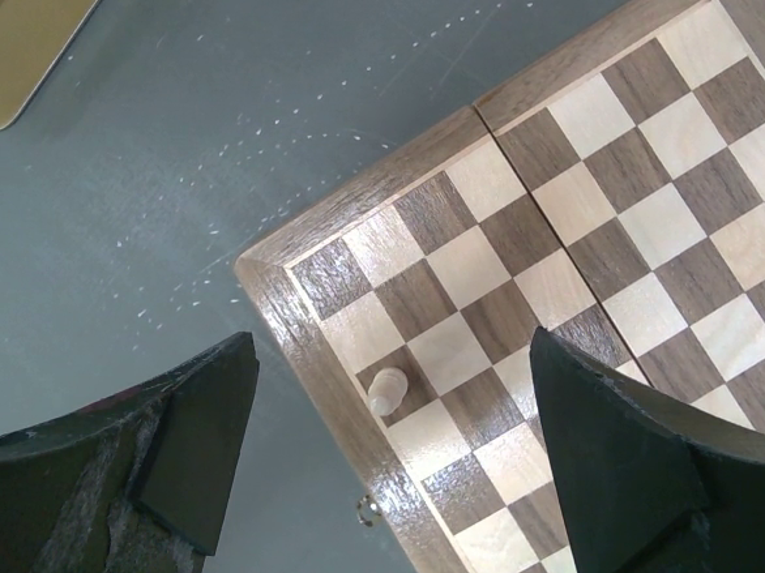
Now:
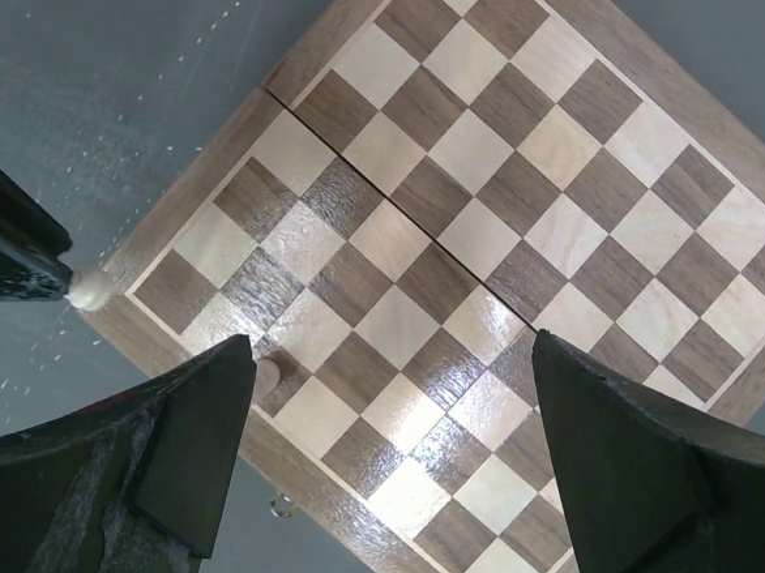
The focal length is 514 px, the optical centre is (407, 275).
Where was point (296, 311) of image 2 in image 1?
[442, 331]
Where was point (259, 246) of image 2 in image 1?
[424, 257]
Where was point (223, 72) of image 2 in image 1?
[430, 79]
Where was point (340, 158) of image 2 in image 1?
[529, 196]
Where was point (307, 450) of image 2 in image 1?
[410, 469]
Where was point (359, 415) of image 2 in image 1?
[472, 451]
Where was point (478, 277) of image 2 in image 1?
[632, 351]
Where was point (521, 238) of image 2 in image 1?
[688, 326]
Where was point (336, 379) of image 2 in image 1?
[460, 408]
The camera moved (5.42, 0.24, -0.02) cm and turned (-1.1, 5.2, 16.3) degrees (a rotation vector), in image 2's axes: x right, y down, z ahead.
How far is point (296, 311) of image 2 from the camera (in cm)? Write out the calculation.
Match in image 1: (442, 331)
Lens distortion: small
Corrected for the turn = (442, 331) rotated by (1.1, -5.2, -16.3) degrees = (409, 316)
Disparity in x = 409 − 296 = 113 px
Pixels from centre = 409 − 407 = 2 px
Depth = (focal length × move right − pixels from centre × move ahead) ÷ disparity = (514 × 5.42 − 2 × (-0.02)) ÷ 113 = (2785.88 − (-0.04)) ÷ 113 = 2785.92 ÷ 113 = 24.7 cm
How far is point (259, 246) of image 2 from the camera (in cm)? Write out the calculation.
Match in image 1: (424, 257)
Lens distortion: small
Corrected for the turn = (424, 257) rotated by (1.1, -5.2, -16.3) degrees = (371, 250)
Disparity in x = 371 − 259 = 112 px
Pixels from centre = 371 − 407 = -36 px
Depth = (focal length × move right − pixels from centre × move ahead) ÷ disparity = (514 × 5.42 − (-36) × (-0.02)) ÷ 112 = (2785.88 − 0.72) ÷ 112 = 2785.16 ÷ 112 = 24.9 cm
